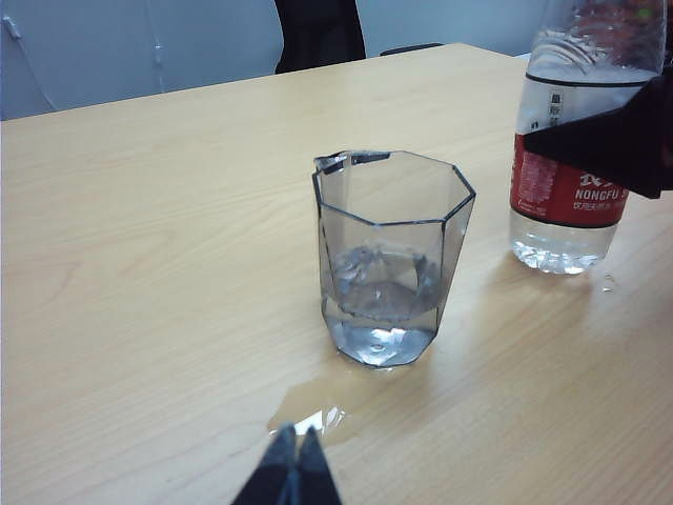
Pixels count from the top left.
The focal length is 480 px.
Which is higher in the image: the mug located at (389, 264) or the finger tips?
The mug located at (389, 264) is higher in the image.
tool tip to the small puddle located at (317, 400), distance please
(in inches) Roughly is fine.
Approximately 7 in.
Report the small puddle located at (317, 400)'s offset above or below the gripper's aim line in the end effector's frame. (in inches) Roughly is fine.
Go 4 in down.
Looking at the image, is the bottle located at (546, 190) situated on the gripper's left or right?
Right, I think.
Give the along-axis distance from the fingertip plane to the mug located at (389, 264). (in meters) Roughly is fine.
Approximately 0.13 m.
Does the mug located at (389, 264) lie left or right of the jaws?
Confirmed: right.
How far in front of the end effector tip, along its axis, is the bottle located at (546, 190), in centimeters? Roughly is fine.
Approximately 22 cm.
